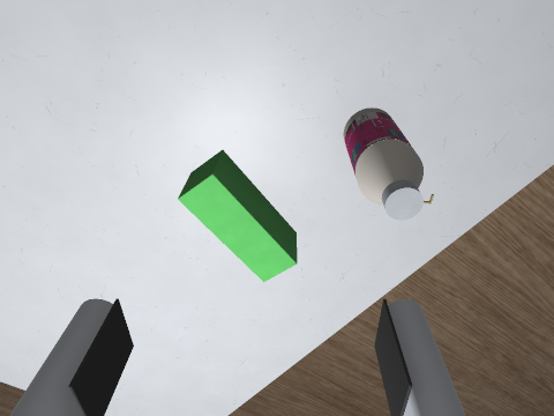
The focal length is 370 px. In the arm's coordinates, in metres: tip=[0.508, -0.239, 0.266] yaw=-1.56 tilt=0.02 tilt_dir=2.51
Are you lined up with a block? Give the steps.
Block: at (240, 216)
Going straight down, the gripper lands at: (281, 76)
Error right in the image: about -0.043 m
Error up in the image: about -0.137 m
Image right, in the arm's axes = (cos(yaw), sin(yaw)) = (cos(-1.56), sin(-1.56)) = (0.011, -1.000)
Image up, in the arm's axes = (-sin(yaw), cos(yaw)) = (1.000, 0.011)
Move = error right * image right + error up * image up = -0.043 * (0.011, -1.000) + (-0.137) * (1.000, 0.011) = (-0.137, 0.041) m
Goal = tip + move = (0.508, -0.239) + (-0.137, 0.041) = (0.371, -0.198) m
Length of the move = sqrt((-0.137)^2 + 0.041^2) = 0.143 m
Lined up (within 0.02 m)? 0.143 >= 0.02, so no
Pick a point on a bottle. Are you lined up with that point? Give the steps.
Bottle: at (384, 163)
Going straight down, the gripper lands at: (281, 76)
Error right in the image: about 0.090 m
Error up in the image: about -0.042 m
Image right, in the arm's axes = (cos(yaw), sin(yaw)) = (cos(-1.56), sin(-1.56)) = (0.011, -1.000)
Image up, in the arm's axes = (-sin(yaw), cos(yaw)) = (1.000, 0.011)
Move = error right * image right + error up * image up = 0.090 * (0.011, -1.000) + (-0.042) * (1.000, 0.011) = (-0.041, -0.090) m
Goal = tip + move = (0.508, -0.239) + (-0.041, -0.090) = (0.467, -0.329) m
Length of the move = sqrt((-0.041)^2 + (-0.090)^2) = 0.099 m
Lined up (within 0.02 m)? 0.099 >= 0.02, so no
